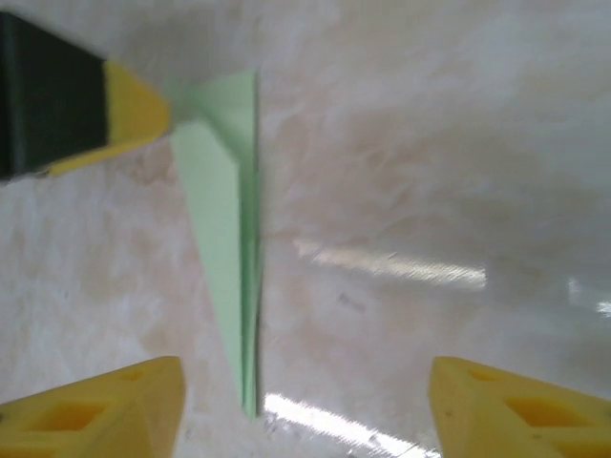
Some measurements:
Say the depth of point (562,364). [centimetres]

13.4

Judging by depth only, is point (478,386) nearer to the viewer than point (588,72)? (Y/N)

Y

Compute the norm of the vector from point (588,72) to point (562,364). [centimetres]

10.9

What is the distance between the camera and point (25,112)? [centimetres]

12.9

